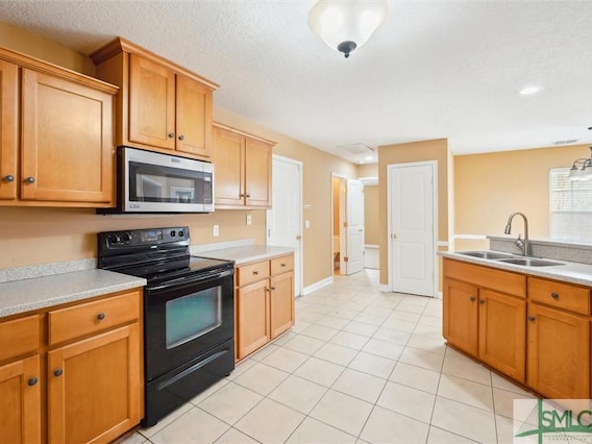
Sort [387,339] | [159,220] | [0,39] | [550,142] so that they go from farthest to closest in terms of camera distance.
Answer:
[550,142], [387,339], [159,220], [0,39]

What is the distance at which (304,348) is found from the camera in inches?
111

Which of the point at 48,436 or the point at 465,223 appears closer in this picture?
the point at 48,436

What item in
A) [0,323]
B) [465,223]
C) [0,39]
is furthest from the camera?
[465,223]

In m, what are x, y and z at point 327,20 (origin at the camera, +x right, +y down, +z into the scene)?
(0.15, -0.99, 1.43)

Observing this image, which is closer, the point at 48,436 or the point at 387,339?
the point at 48,436

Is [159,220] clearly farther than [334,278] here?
No

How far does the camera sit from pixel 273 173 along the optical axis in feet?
13.1

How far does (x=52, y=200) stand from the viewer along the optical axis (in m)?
1.61

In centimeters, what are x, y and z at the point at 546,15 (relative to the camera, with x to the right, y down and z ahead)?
(146, -121, 175)

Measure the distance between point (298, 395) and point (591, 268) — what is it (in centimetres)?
229

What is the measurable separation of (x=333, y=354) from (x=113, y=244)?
2.07 meters

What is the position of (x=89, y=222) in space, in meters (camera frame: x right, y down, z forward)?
(-1.46, 0.00, 2.00)

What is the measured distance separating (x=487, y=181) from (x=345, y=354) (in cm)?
478

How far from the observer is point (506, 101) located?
3085mm

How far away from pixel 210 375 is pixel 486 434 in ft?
5.85

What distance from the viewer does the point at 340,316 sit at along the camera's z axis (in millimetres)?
3691

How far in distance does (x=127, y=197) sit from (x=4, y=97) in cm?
75

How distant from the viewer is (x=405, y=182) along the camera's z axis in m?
4.70

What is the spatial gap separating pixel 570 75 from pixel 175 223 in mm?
3598

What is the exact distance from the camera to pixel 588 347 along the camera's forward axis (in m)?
1.78

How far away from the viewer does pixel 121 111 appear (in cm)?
187

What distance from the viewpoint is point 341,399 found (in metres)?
2.05
